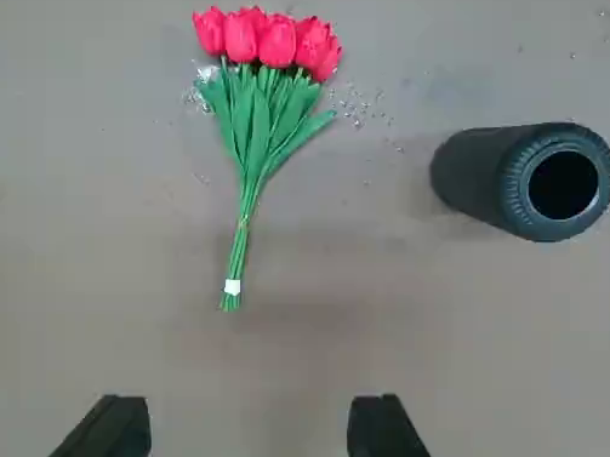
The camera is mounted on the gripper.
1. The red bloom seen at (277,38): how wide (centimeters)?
3.6 cm
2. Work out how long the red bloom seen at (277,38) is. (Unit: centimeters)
5.9 cm
